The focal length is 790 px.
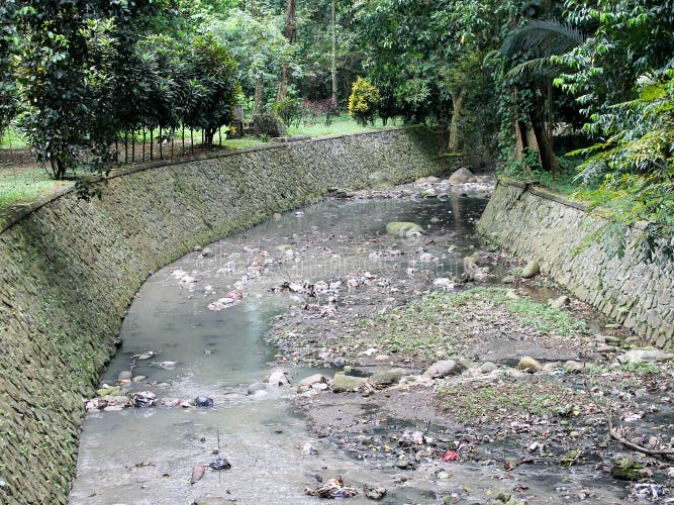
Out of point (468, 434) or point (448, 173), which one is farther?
point (448, 173)

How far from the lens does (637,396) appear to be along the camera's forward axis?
7.64 m

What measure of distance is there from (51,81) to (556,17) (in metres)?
10.6

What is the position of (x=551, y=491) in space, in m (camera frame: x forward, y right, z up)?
(5.95, 1.63, -1.81)

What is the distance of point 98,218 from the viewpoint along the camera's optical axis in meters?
13.1

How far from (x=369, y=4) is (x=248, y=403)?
61.6 ft

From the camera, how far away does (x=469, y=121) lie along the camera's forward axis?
30984 millimetres

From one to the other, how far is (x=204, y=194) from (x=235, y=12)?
301 inches

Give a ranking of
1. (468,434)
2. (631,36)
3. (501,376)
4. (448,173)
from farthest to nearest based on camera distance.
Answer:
(448,173)
(631,36)
(501,376)
(468,434)

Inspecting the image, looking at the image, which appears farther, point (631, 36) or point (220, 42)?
point (220, 42)

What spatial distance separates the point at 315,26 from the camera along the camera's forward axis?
38.9 meters

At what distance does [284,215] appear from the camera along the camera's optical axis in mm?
22036

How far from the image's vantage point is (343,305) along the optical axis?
40.8 ft

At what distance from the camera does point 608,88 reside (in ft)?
42.2

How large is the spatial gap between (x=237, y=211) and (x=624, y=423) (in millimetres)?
14229

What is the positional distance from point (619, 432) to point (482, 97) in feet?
78.1

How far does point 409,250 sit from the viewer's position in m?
16.9

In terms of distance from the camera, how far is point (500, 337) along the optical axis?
1033cm

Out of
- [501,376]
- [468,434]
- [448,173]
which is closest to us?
[468,434]

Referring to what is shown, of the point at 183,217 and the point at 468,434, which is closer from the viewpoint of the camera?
the point at 468,434

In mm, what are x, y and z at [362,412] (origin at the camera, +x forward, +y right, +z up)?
(7984, 257, -1626)

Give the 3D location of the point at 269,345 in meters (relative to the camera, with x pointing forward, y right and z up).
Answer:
(10.54, -0.91, -1.25)

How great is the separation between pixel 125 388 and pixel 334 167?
18.6m
